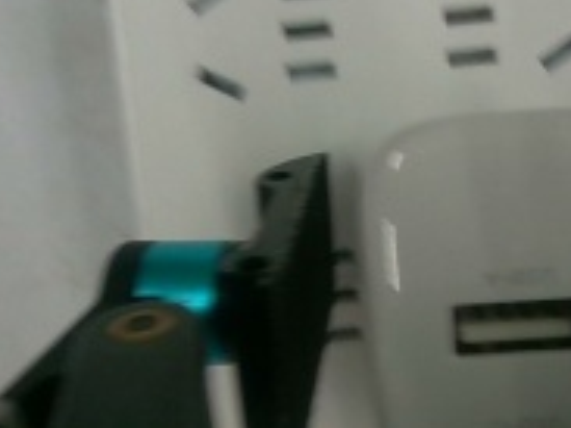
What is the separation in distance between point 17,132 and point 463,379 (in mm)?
110

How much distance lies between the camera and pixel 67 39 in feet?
0.48

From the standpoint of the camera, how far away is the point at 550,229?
73 millimetres

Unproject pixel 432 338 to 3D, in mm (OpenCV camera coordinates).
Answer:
(17, 15, 78)

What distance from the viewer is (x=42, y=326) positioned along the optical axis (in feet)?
0.50

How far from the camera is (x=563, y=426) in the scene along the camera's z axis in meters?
0.07

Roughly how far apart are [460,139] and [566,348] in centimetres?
2.7

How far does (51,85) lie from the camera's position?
0.486 feet

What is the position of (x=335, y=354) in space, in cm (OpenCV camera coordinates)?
(0.8, 2.3, 11.1)

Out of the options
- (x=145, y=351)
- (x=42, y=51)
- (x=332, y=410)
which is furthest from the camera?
(x=42, y=51)

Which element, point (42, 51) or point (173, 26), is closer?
point (173, 26)

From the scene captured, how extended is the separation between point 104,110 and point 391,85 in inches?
2.59

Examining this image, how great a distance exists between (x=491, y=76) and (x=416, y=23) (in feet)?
0.05

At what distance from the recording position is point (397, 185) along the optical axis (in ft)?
0.26

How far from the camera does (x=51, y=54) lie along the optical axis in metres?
0.15

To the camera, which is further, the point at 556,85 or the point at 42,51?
the point at 42,51

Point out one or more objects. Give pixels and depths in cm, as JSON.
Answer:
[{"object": "white charger", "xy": [513, 342], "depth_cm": 7.5}]

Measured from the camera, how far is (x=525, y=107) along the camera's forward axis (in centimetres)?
10.3
